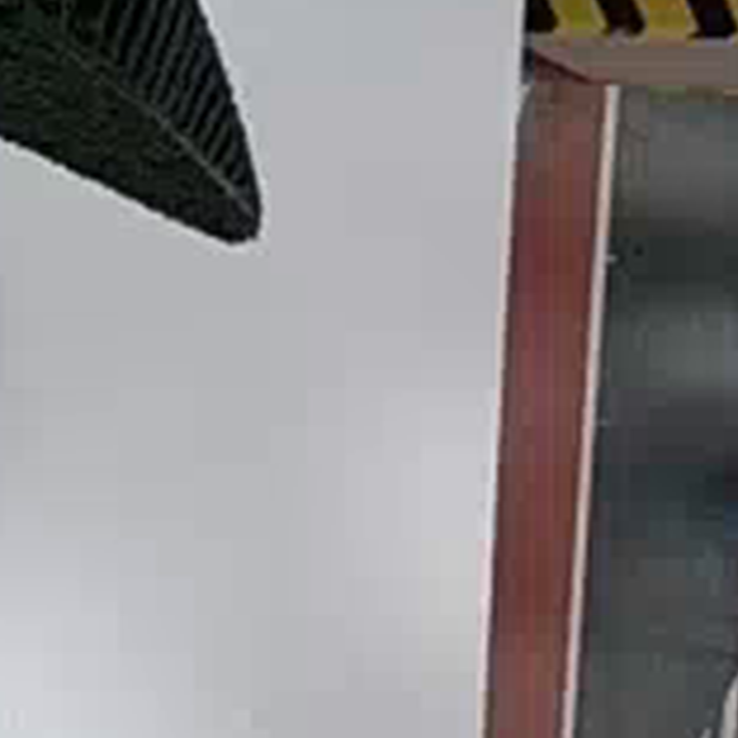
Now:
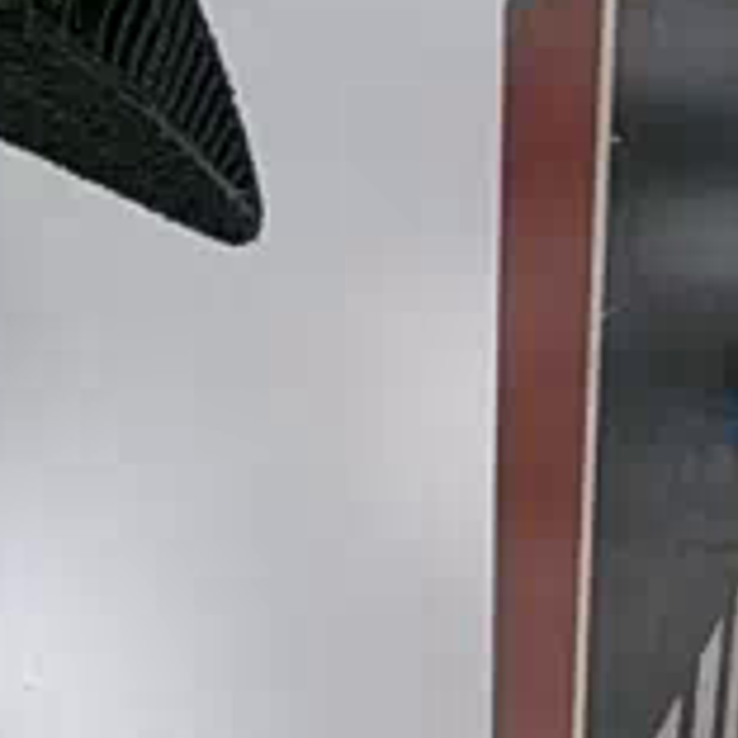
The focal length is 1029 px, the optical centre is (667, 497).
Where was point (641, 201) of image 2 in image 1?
[638, 313]
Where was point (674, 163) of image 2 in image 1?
[670, 278]
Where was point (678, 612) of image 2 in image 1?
[664, 721]
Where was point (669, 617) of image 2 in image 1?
[655, 726]
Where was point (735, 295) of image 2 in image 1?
[726, 405]
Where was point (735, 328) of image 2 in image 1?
[725, 438]
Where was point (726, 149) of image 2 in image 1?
[718, 266]
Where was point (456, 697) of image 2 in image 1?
out of view
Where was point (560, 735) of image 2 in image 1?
out of view
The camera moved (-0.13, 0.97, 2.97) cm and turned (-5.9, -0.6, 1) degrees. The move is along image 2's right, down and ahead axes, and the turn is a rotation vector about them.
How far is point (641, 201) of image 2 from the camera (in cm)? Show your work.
Match in image 1: (638, 313)
Lens distortion: small
Without the rotation = (638, 313) rotated by (5.9, 0.6, -1) degrees = (644, 202)
Disparity in x = 644 - 641 = 3 px, too small to triangulate
Depth: about 360.3 cm
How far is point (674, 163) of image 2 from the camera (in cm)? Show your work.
Match in image 1: (670, 278)
Lens distortion: small
Without the rotation = (670, 278) rotated by (5.9, 0.6, -1) degrees = (676, 164)
Disparity in x = 676 - 674 = 2 px, too small to triangulate
Depth: about 390.3 cm
